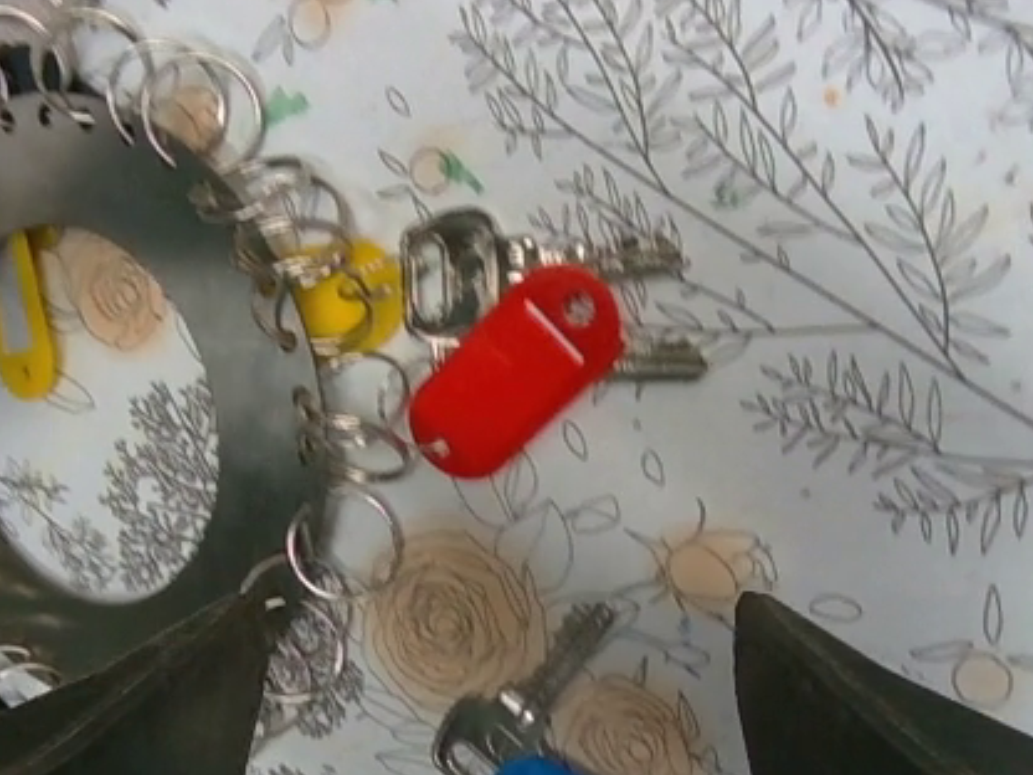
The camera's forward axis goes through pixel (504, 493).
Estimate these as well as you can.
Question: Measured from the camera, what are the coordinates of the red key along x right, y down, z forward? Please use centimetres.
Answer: (0.7, -2.6, 17.3)

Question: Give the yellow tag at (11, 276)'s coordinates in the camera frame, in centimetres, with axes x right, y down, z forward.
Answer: (-11.4, -5.0, 22.5)

